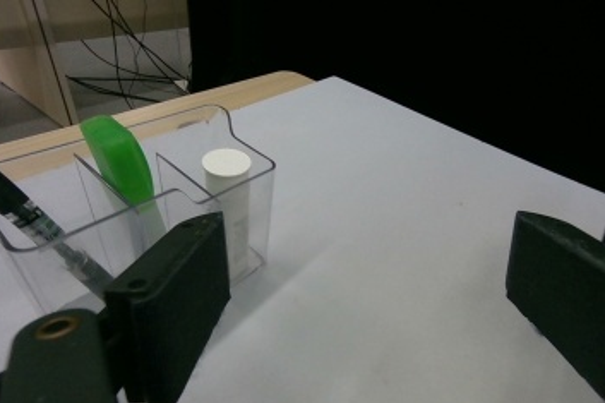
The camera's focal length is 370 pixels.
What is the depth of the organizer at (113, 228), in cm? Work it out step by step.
Real size ≈ 12.5 cm
Edges: (5, 255), (274, 179)
Size in the image = √((274 − 5)² + (255 − 179)²) = 280 px
Distance from the camera = focal length × real size ÷ size in the image = 370 × 12.5 ÷ 280 = 16.5 cm
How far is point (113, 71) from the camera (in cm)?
195.3
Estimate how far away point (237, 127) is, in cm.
42.1
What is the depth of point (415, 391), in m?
0.219
